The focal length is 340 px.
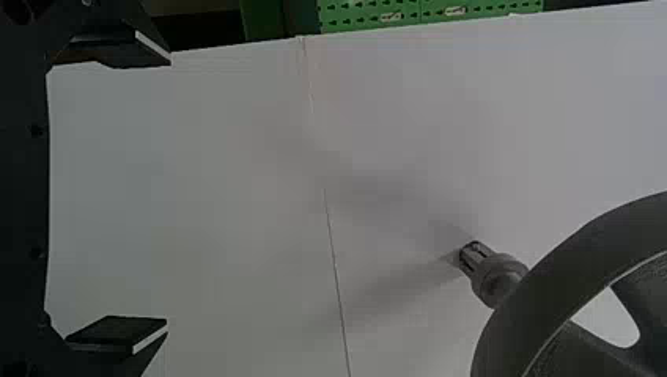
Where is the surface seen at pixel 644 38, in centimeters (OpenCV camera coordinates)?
(40.5, -19.9, 43.9)

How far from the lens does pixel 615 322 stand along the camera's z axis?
0.562 m

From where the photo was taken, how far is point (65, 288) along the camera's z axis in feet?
1.315

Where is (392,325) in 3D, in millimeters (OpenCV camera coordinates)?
(86, 195, 489)

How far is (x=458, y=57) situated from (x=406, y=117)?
0.094 m

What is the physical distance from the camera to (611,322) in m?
0.560

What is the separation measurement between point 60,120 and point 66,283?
19.3 centimetres

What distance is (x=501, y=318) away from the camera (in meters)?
0.237

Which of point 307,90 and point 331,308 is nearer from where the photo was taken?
point 307,90

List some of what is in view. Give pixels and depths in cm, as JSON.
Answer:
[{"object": "grey slotted stub", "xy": [494, 277], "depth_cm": 40.1}, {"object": "panel", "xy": [236, 195], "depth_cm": 40.5}, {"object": "wheel", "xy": [574, 283], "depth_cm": 19.9}]

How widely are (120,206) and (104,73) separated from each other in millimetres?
146

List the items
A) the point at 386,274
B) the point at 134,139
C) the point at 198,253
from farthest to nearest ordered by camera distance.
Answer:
the point at 386,274, the point at 198,253, the point at 134,139

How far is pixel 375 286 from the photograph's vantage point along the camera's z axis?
1.532ft

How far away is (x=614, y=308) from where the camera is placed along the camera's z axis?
0.552 m

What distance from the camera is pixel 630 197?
19.65 inches

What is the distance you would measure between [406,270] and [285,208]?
19.0 centimetres

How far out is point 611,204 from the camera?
1.629 ft

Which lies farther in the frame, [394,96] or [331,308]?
[331,308]
